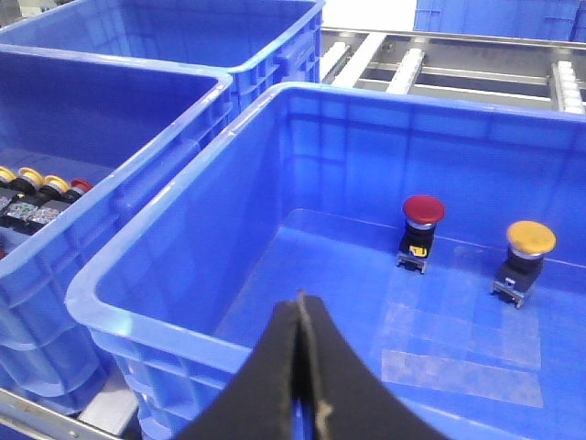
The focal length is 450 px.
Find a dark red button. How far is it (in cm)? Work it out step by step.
Location: (424, 210)
Endpoints: (403, 209), (444, 209)
Span in the image = 444 - 403 = 41 px
Actual span ~ 3.7 cm
Depth = focal length * actual span / span in the image = 450 * 3.7 / 41 = 40.6 cm
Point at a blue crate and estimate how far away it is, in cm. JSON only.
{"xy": [121, 126], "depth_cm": 56.3}
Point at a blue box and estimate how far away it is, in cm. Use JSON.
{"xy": [200, 29], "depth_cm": 78.4}
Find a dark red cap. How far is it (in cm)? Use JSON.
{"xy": [82, 183], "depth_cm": 53.9}
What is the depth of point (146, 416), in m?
0.298
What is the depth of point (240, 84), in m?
0.490
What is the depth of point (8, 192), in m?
0.549
